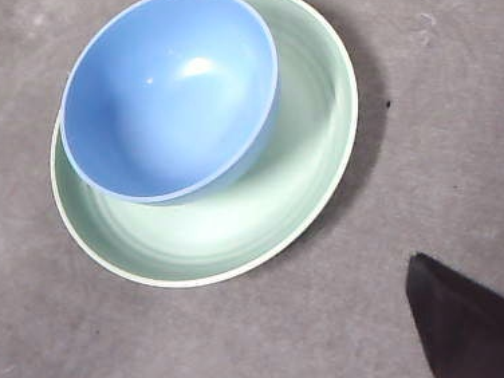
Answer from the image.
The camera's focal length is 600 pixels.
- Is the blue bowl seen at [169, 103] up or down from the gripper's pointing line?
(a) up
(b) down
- (b)
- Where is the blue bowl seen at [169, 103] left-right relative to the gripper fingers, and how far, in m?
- Left: 0.011 m.
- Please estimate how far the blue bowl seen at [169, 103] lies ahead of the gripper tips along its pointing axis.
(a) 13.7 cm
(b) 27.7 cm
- (b)
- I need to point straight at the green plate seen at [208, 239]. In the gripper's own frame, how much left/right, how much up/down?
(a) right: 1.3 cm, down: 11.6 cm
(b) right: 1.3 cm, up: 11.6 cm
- (a)
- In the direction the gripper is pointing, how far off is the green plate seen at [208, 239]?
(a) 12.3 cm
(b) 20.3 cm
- (b)
